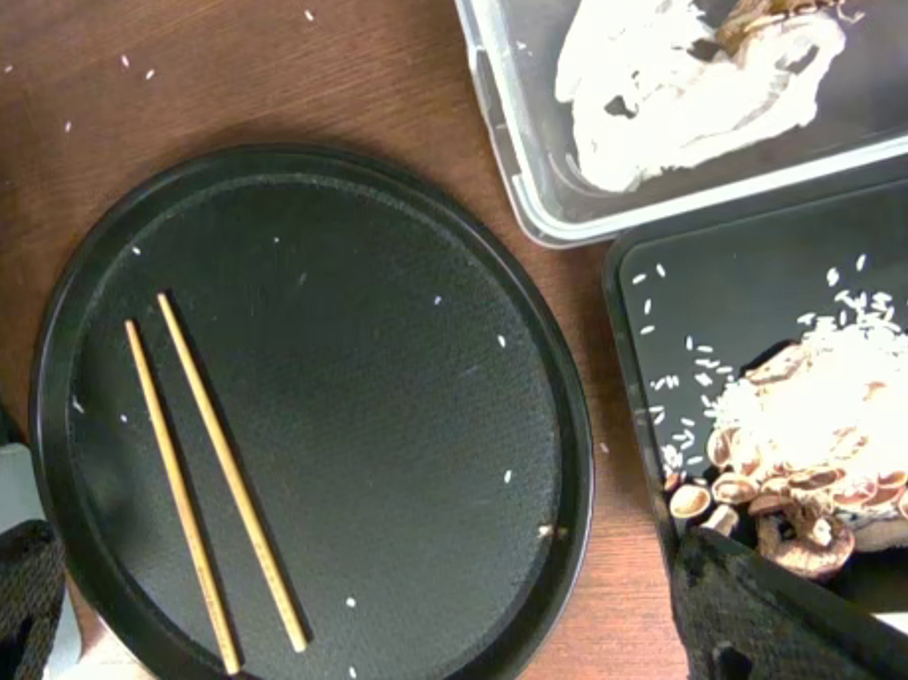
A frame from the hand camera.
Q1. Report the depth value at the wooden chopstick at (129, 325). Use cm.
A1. It's roughly 42.1cm from the lens.

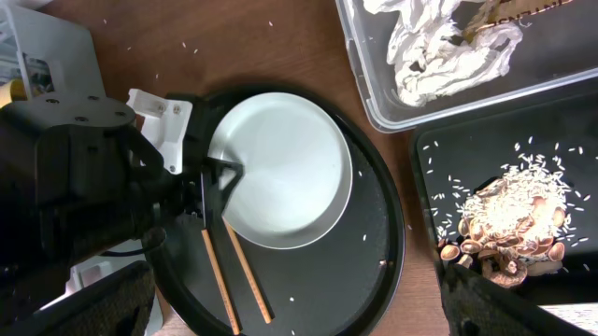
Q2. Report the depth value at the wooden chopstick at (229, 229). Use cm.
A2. It's roughly 40.7cm from the lens.

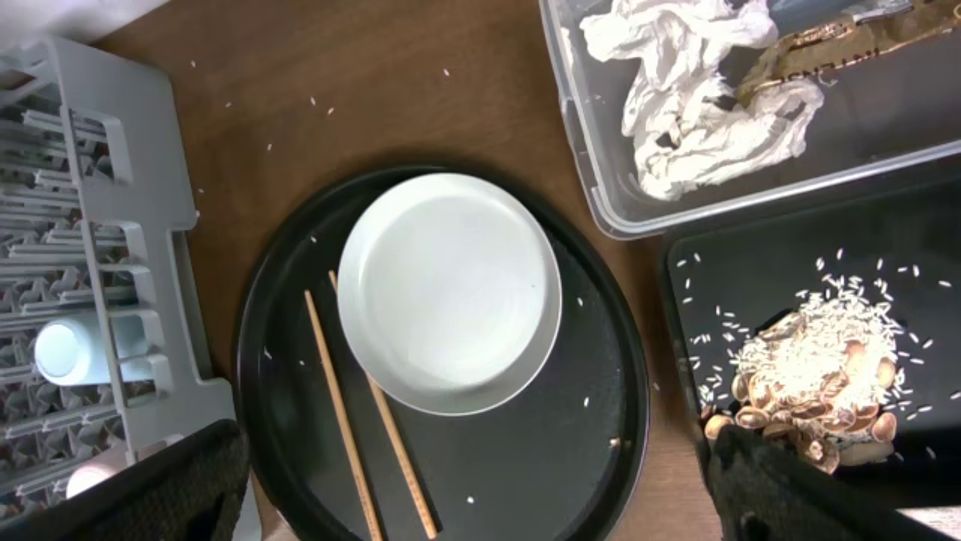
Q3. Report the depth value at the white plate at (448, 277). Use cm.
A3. It's roughly 39.3cm from the lens.

